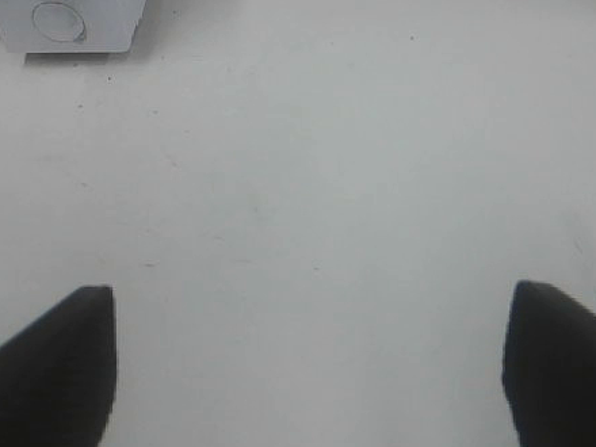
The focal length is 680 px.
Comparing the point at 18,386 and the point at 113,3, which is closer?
the point at 18,386

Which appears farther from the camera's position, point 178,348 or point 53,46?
point 53,46

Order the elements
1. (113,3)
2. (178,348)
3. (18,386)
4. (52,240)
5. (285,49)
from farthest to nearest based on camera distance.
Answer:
(285,49)
(113,3)
(52,240)
(178,348)
(18,386)

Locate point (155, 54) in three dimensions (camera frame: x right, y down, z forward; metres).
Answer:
(-0.113, -0.133, 0.529)

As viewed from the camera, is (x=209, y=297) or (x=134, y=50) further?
(x=134, y=50)

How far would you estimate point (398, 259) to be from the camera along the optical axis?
1.346ft

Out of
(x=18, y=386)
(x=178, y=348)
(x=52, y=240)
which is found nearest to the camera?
(x=18, y=386)

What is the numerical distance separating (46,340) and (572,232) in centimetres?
38.5

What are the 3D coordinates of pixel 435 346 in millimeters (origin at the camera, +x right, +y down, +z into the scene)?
(75, 66, 376)

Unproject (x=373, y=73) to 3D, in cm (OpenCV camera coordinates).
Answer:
(5.8, -11.5, 51.2)

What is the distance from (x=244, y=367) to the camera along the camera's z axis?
372mm

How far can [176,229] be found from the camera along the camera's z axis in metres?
0.427

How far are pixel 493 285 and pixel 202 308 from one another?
6.65 inches

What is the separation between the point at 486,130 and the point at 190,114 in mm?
213

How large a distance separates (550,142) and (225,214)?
0.756 ft

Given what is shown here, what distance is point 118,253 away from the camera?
1.369 ft

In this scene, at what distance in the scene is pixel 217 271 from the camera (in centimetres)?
40.8

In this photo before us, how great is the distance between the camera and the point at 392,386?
1.193ft

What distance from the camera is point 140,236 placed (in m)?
0.425

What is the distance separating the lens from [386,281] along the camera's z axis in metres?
0.401

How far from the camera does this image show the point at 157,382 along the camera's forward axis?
370 mm

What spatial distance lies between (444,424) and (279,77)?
10.97 inches

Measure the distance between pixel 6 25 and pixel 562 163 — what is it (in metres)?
0.405
